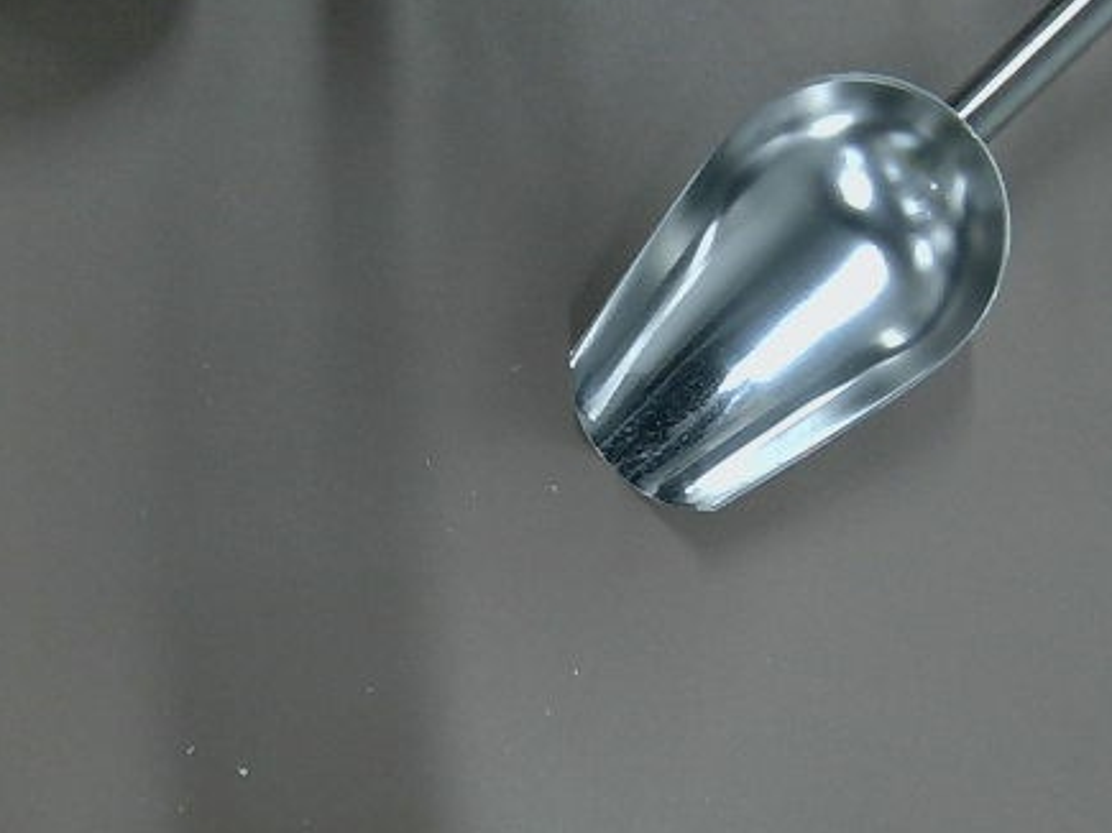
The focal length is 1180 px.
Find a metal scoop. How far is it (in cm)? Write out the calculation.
Pixel: (826, 259)
Opposite edges: (792, 92), (993, 292)
Size in the image = √((993 − 792)² + (292 − 92)²) = 284 px
Real size ≈ 8.7 cm
Distance = focal length × real size / size in the image = 1180 × 8.7 / 284 = 36.1 cm
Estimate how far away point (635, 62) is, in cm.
39.9
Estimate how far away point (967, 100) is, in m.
0.355
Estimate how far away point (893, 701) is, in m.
0.395
